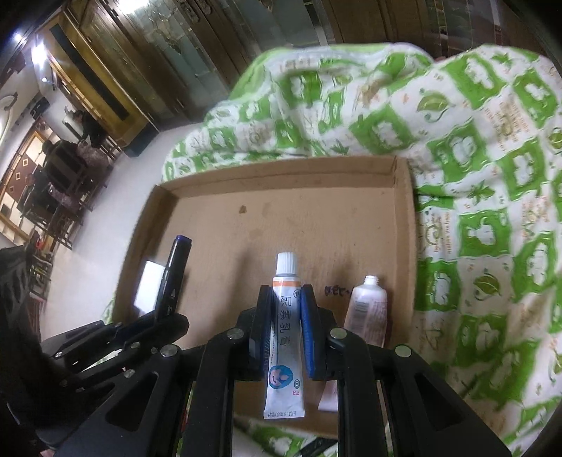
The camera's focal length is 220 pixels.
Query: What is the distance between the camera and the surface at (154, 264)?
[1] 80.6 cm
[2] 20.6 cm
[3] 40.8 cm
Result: [2] 20.6 cm
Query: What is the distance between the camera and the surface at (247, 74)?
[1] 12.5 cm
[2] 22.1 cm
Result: [2] 22.1 cm
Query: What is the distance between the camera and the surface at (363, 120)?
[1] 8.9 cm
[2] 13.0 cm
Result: [2] 13.0 cm
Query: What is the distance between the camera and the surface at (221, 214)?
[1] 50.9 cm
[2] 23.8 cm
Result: [2] 23.8 cm
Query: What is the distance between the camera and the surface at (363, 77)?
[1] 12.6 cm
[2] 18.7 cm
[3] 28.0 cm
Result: [1] 12.6 cm
